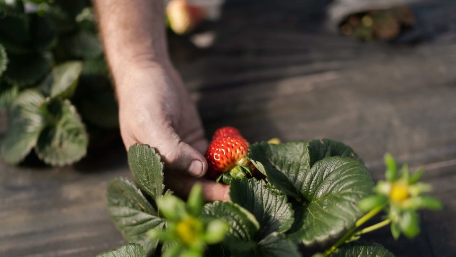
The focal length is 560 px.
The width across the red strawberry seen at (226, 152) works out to 3 cm.
